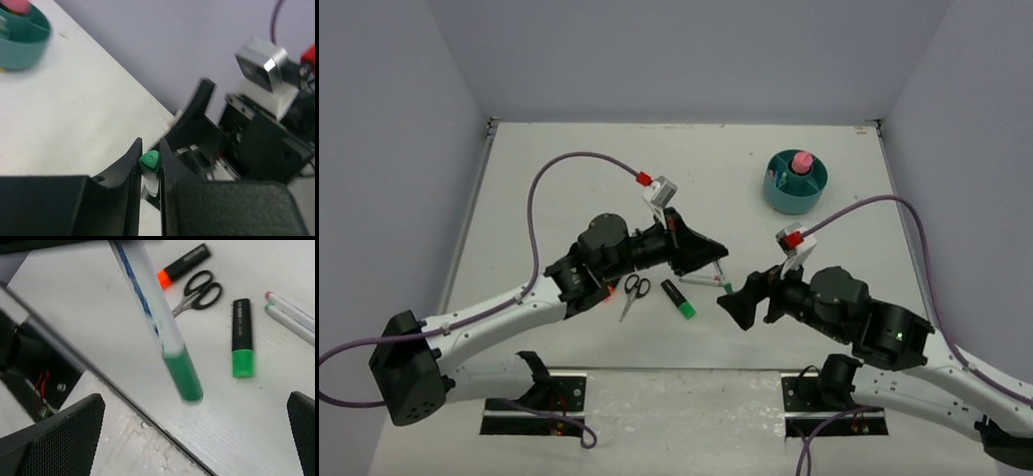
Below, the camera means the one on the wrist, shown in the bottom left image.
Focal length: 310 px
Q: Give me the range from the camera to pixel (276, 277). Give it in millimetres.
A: about 396 mm
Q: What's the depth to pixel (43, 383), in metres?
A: about 0.539 m
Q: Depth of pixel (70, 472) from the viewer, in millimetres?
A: about 115 mm
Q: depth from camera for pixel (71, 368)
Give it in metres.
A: about 0.524 m
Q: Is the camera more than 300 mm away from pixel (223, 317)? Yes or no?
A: yes
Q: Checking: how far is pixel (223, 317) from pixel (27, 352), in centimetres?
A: about 30.8 cm
